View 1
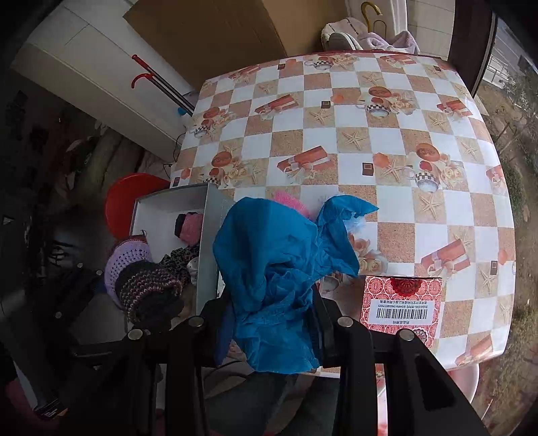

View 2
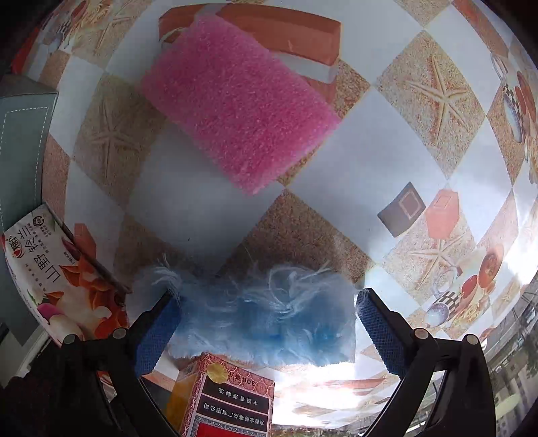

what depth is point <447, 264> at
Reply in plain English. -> Depth: 93 mm.
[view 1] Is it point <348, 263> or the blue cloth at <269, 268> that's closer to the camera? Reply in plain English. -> The blue cloth at <269, 268>, by the look of it.
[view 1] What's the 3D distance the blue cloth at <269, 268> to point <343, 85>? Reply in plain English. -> They're about 477 mm apart.
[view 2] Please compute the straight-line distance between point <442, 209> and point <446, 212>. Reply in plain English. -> Close to 4 mm.
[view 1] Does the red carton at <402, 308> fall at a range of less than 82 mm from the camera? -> No
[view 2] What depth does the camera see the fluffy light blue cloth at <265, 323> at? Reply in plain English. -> Roughly 88 mm from the viewpoint.
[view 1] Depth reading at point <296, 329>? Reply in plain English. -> 99 mm.
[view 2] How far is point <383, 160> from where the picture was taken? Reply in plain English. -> Looks like 75 mm.
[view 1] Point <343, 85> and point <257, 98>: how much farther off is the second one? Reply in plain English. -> Close to 73 mm.
